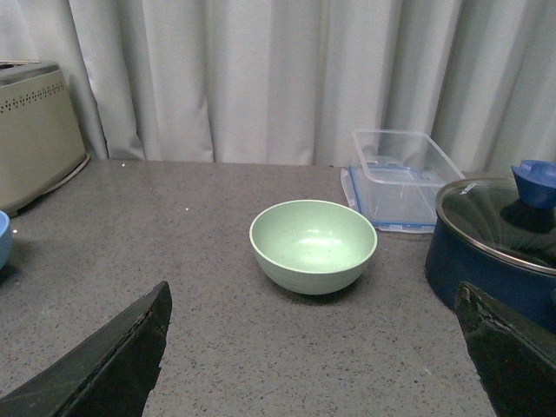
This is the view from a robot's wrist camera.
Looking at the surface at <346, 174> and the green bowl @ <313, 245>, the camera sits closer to the green bowl @ <313, 245>.
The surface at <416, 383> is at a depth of 28 centimeters.
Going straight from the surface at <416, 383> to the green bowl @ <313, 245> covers 19 centimeters.
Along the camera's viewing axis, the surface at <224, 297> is 37 centimeters out.
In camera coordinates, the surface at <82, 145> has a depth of 66 centimeters.
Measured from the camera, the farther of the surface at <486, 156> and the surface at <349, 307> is the surface at <486, 156>.
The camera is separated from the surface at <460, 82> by 61 centimeters.
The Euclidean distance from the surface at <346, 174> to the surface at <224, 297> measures 35 centimeters.
